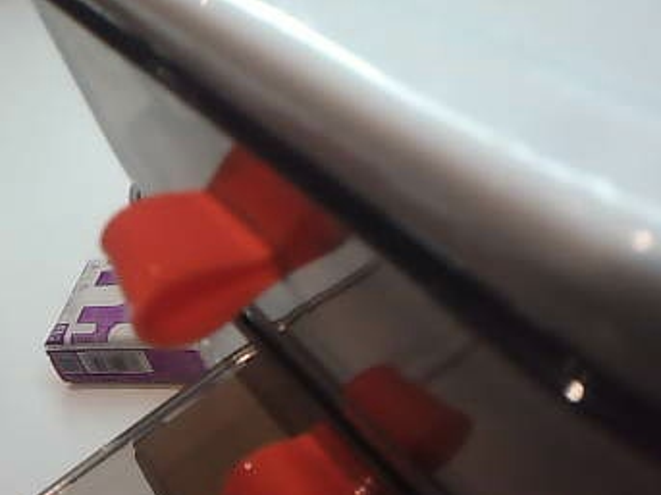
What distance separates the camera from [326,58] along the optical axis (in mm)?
67

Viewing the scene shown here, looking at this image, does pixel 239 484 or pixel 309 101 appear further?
pixel 239 484

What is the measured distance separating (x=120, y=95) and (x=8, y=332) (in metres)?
0.347

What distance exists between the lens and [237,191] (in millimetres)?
91

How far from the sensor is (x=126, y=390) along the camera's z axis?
37.8 centimetres

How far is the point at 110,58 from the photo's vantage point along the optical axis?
0.321 ft

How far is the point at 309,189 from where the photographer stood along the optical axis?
7.6 cm

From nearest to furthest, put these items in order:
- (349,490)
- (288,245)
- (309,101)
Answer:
(309,101), (288,245), (349,490)

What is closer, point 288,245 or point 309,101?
point 309,101

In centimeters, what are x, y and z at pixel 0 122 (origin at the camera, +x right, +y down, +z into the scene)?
(-22.4, -8.5, 57.6)

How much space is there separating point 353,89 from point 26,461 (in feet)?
1.118

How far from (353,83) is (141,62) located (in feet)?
0.113

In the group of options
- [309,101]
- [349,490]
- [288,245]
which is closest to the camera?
[309,101]

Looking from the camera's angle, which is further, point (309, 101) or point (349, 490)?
point (349, 490)

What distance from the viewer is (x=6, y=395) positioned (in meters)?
0.392

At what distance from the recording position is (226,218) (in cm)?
9.4

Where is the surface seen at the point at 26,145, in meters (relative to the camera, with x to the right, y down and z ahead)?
(-0.196, -0.066, 0.546)

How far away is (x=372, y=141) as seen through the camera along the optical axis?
6.4 cm

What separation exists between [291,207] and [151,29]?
23mm

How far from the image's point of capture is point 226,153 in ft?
0.288

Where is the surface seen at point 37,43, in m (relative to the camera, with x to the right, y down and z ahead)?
(-0.225, -0.157, 0.651)

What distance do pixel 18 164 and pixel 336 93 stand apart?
1.663 feet

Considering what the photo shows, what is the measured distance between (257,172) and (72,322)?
0.310 m
